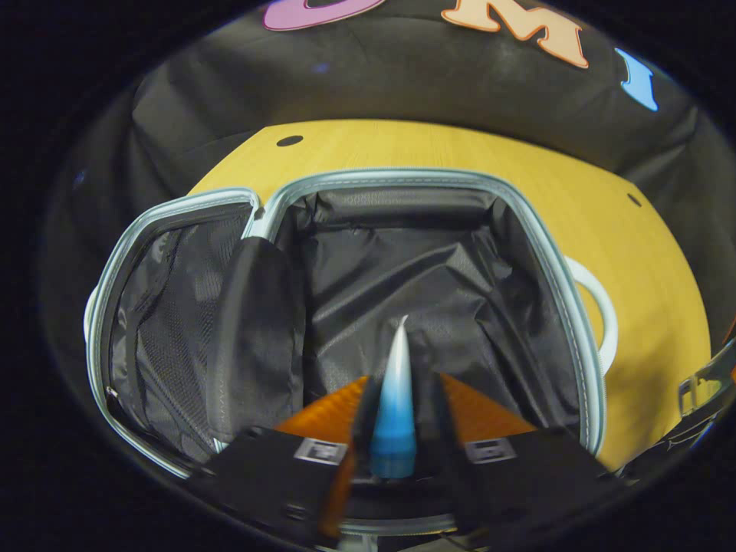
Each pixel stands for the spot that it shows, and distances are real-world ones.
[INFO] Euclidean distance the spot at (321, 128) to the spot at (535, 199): 46.3 centimetres
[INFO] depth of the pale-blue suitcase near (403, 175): 20.1 centimetres
